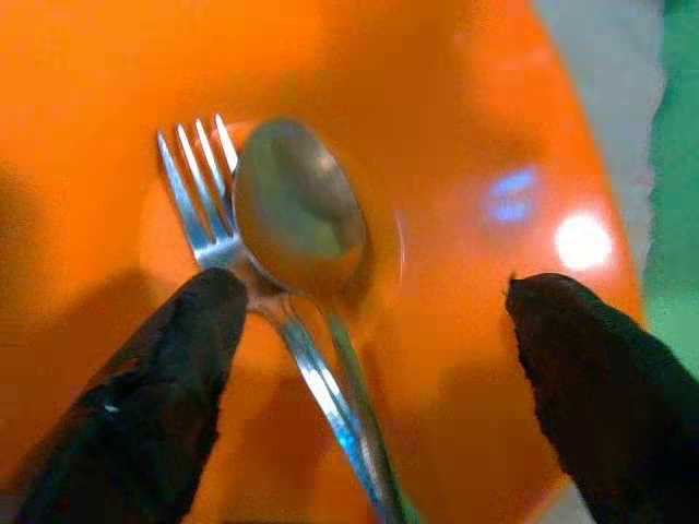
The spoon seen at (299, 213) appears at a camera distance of 13 centimetres.
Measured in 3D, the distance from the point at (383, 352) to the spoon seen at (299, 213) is 5 centimetres.
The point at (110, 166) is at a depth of 11 centimetres.
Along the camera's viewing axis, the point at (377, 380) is 13 centimetres out.
